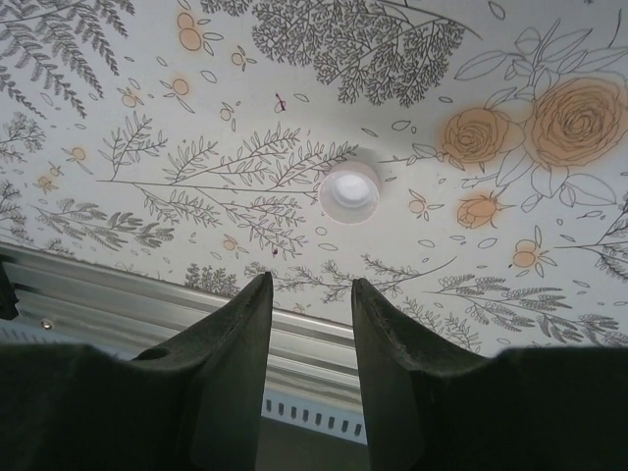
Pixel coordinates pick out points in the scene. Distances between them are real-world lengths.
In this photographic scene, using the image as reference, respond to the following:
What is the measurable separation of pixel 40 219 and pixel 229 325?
0.837 feet

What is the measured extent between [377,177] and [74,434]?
0.175 metres

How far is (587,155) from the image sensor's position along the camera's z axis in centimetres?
17.0

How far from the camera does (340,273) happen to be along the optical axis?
237 mm

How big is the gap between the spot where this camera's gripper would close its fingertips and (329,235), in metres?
0.078

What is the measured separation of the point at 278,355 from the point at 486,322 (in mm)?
152

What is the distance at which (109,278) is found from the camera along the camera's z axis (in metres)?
0.292

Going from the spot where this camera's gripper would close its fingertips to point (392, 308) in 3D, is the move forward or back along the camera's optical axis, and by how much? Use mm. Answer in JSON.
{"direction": "back", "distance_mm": 42}

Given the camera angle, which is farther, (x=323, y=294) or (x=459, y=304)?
(x=323, y=294)

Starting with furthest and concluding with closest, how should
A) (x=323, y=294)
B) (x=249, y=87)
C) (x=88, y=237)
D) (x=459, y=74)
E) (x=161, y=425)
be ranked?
(x=88, y=237)
(x=323, y=294)
(x=249, y=87)
(x=459, y=74)
(x=161, y=425)

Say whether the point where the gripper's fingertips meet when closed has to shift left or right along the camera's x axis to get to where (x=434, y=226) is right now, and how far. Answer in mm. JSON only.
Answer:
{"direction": "right", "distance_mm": 65}

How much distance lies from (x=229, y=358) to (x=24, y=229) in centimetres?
29.1

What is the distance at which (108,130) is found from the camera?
221mm

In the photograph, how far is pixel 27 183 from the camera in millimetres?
259

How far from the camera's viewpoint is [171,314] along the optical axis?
0.297 m

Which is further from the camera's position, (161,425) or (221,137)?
(221,137)

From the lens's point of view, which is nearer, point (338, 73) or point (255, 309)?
point (255, 309)

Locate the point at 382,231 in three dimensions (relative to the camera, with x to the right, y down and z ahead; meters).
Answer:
(0.037, -0.002, 0.214)

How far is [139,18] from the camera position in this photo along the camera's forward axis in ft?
0.602

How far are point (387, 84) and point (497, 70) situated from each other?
0.046 metres

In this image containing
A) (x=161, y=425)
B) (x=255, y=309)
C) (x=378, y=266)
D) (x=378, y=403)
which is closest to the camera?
(x=161, y=425)

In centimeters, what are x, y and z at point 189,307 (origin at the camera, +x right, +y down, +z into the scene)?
(-9.4, 5.5, 28.7)

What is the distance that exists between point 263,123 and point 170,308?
0.561ft

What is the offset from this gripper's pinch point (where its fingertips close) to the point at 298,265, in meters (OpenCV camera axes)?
(-0.009, 0.000, 0.092)

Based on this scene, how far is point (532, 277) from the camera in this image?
20.8 centimetres

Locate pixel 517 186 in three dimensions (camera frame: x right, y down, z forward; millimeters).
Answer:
(97, -23, 184)

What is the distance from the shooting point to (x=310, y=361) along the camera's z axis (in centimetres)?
28.9
